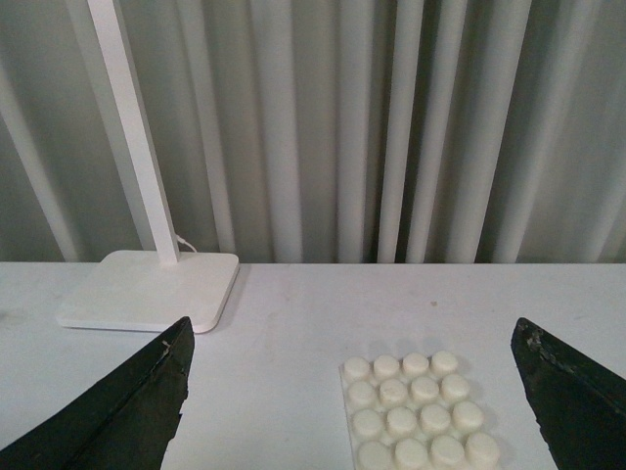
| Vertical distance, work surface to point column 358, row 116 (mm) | 219 |
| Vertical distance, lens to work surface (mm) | 345 |
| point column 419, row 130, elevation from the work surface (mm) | 195 |
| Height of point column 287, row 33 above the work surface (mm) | 321 |
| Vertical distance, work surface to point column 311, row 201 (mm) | 79 |
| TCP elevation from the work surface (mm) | 274 |
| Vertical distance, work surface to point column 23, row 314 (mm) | 0 |
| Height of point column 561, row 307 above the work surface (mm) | 0 |
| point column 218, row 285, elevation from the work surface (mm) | 19 |
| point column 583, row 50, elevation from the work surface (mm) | 299 |
